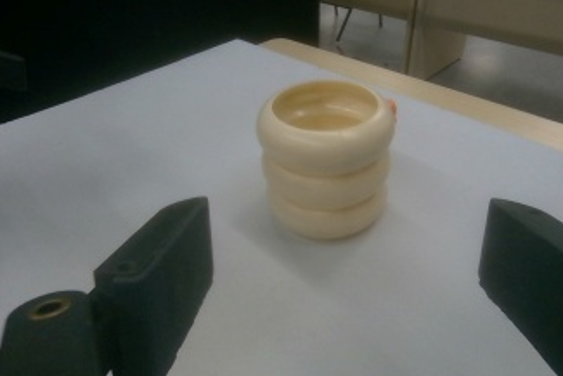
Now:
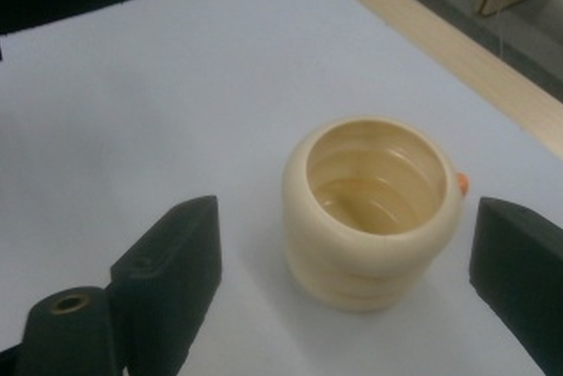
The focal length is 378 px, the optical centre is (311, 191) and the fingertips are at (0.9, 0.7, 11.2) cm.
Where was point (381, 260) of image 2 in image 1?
[342, 153]
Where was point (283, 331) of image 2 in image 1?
[279, 268]
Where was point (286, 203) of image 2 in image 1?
[263, 140]
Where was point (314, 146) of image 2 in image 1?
[275, 100]
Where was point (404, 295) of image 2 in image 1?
[377, 222]
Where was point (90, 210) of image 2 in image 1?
[93, 222]
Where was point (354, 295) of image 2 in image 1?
[332, 210]
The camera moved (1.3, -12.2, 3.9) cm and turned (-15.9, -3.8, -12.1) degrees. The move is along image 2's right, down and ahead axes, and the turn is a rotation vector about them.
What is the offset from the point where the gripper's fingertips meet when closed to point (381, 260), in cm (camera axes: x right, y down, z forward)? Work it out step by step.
Same point in image 1: (342, 153)
Lens distortion: small
Without the rotation = (342, 153) rotated by (15.9, 3.8, 12.1) degrees = (390, 52)
Parallax in y = 52 − 260 = -208 px
Pixels from centre = 52 − 191 = -139 px
Depth = (focal length × move down − pixels from centre × move ahead) / parallax = (378 × (-12.2) − (-139) × 3.9) / (-208) = (-4611.6 − (-542.1)) / (-208) = -4069.5 / (-208) = 19.6 cm
Right of the camera = (x − centre x) × depth / focal length = (381 − 311) × 19.6 / 378 = 3.6 cm
Down from the camera = (y − centre y) × depth / focal length = (260 − 191) × 19.6 / 378 = 3.6 cm
Offset = (right, down, depth) − fingertips = (3.6, 3.6, 19.6) − (0.9, 0.7, 11.2) = (2.7, 2.9, 8.4) cm
Is that point where the fingertips would close? no
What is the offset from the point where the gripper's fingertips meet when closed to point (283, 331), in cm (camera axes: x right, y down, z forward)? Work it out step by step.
Same point in image 1: (279, 268)
Lens distortion: small
Without the rotation = (279, 268) rotated by (15.9, 3.8, 12.1) degrees = (300, 157)
Parallax in y = 157 − 331 = -174 px
Pixels from centre = 157 − 191 = -34 px
Depth = (focal length × move down − pixels from centre × move ahead) / parallax = (378 × (-12.2) − (-34) × 3.9) / (-174) = (-4611.6 − (-132.6)) / (-174) = -4479 / (-174) = 25.7 cm
Right of the camera = (x − centre x) × depth / focal length = (283 − 311) × 25.7 / 378 = -1.9 cm
Down from the camera = (y − centre y) × depth / focal length = (331 − 191) × 25.7 / 378 = 9.5 cm
Offset = (right, down, depth) − fingertips = (-1.9, 9.5, 25.7) − (0.9, 0.7, 11.2) = (-2.8, 8.8, 14.5) cm
Is that point where the fingertips would close? no
